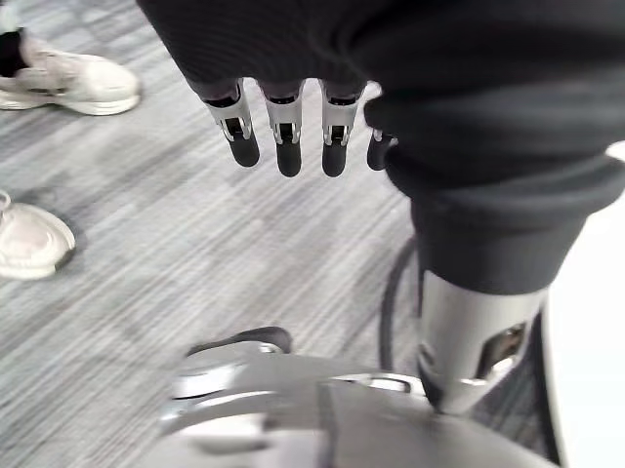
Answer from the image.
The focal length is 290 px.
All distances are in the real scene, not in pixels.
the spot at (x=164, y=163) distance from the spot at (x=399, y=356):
64 cm.
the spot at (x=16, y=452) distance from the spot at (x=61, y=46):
75 cm.
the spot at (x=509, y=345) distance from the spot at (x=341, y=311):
57 cm.
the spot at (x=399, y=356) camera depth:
65 cm.
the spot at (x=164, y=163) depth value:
60 cm.
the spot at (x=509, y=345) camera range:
8 cm.
